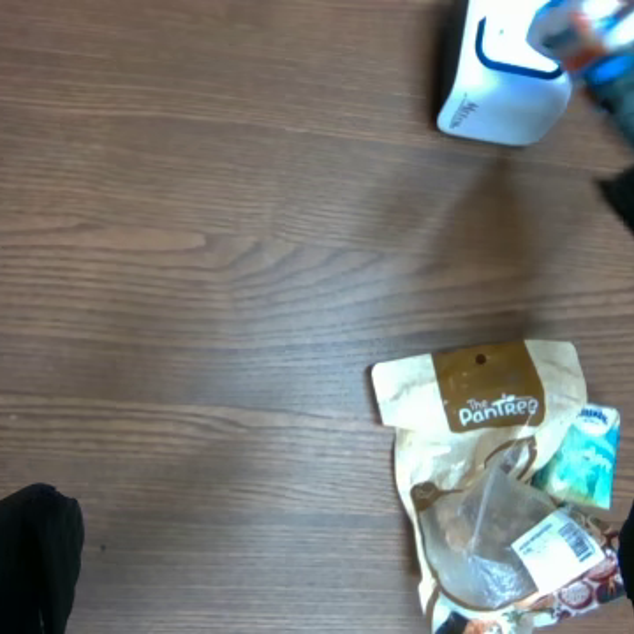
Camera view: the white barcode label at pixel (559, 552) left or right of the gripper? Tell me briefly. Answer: Hmm, right.
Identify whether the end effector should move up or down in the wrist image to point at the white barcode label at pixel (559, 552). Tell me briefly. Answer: Down in the wrist-cam view.
